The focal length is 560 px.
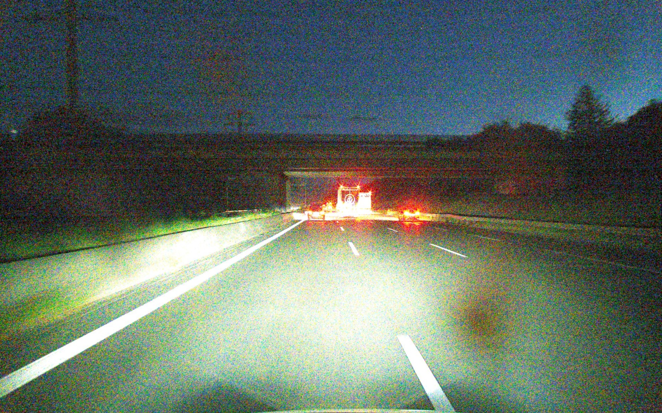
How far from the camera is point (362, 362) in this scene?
561cm

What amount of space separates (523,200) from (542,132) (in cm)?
2362

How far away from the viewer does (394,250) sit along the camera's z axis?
19.9m

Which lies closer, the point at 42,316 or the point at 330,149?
the point at 42,316

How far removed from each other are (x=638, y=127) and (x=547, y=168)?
43.2 feet

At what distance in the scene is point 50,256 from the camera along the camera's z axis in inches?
337

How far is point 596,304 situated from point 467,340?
356 cm

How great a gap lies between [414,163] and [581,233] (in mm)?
22682

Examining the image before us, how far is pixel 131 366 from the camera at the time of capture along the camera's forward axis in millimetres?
5417

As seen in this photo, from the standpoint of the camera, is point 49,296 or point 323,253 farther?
point 323,253

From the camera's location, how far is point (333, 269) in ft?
45.2

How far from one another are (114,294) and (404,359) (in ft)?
19.8

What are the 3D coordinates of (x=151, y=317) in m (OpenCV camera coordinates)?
(-2.63, 1.55, 7.91)

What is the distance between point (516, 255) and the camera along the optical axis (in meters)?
18.3

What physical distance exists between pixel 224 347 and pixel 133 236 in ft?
22.6

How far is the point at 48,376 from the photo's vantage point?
5164 mm

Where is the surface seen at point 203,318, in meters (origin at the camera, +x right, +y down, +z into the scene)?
(-1.87, 1.55, 7.81)

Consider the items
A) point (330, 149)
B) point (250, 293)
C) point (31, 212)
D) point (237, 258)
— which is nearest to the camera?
point (250, 293)

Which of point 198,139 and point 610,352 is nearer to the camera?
point 610,352

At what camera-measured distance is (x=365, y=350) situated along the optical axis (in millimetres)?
6094

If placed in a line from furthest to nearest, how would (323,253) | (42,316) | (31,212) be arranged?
1. (31,212)
2. (323,253)
3. (42,316)

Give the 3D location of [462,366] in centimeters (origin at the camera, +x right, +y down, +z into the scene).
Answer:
(126, 156, 557)

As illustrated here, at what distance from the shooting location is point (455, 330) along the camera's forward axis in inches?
279
